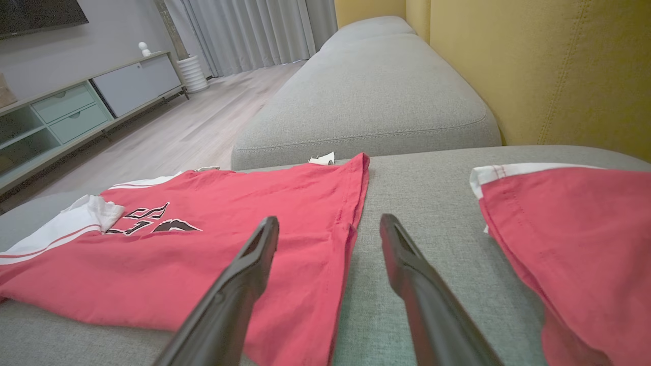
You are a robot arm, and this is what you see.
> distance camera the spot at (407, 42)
94.2 cm
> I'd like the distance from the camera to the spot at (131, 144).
187.5 cm
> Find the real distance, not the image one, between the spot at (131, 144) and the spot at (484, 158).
233.9 cm
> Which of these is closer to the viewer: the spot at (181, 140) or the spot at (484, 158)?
the spot at (484, 158)
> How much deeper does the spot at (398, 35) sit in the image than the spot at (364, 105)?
60.8 cm
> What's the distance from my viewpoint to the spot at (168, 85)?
246.5 cm
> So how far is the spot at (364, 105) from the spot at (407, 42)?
64.9 cm
